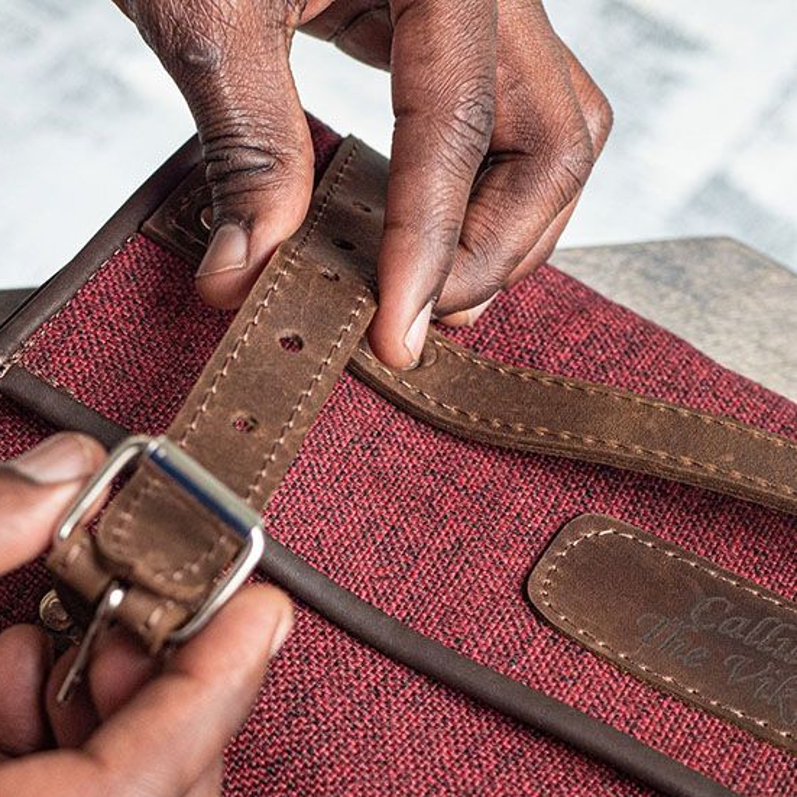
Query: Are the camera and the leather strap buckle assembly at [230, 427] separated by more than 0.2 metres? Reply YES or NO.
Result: YES
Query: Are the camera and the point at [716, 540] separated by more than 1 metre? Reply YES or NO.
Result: NO
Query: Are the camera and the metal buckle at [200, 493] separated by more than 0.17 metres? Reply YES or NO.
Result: YES
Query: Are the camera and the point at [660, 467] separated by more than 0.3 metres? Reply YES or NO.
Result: YES
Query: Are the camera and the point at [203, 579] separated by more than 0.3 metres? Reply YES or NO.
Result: YES
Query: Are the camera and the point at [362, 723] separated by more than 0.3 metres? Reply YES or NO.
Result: YES
